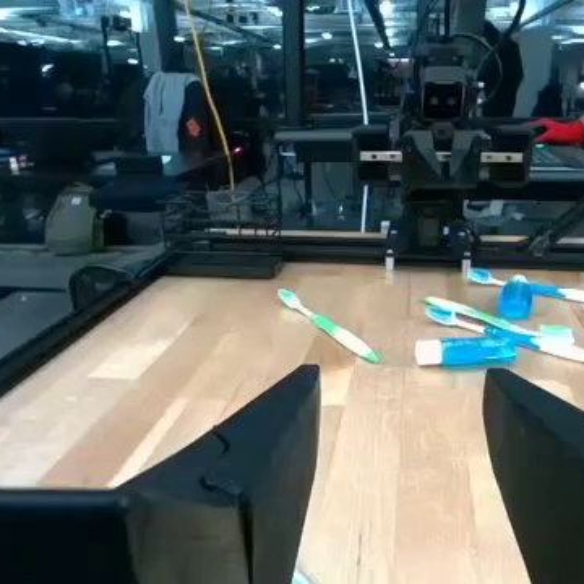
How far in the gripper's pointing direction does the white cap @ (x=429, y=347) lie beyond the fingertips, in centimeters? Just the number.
35.9

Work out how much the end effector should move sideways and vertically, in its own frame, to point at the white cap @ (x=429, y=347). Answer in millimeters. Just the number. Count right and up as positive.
[+62, -161]

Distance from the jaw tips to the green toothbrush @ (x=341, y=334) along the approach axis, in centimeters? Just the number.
39.5

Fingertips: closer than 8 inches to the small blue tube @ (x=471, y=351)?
Nope.

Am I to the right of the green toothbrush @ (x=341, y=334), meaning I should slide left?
Yep.

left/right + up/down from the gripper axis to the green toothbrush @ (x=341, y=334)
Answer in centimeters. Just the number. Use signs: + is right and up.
[-2.3, -16.4]

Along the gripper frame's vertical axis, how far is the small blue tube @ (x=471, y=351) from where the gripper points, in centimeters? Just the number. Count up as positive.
-15.9

